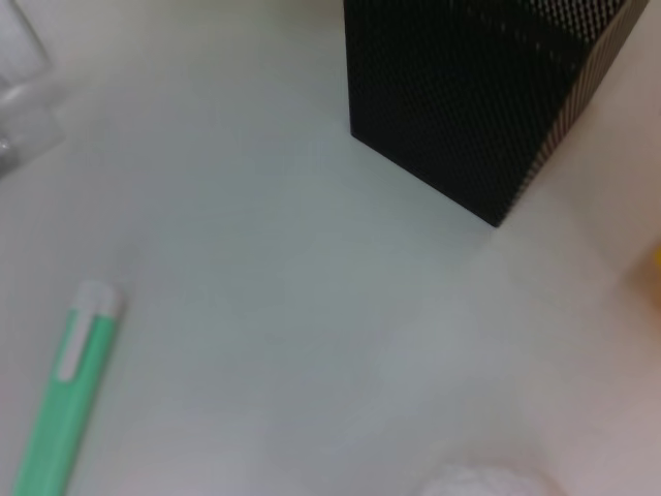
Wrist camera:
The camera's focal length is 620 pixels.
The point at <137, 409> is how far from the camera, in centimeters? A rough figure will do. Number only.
23
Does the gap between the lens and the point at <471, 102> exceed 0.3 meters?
Nope
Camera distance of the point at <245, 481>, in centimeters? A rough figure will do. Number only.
22
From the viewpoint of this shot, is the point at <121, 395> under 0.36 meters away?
Yep
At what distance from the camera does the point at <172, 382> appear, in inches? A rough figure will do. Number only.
9
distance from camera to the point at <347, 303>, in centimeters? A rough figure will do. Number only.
24
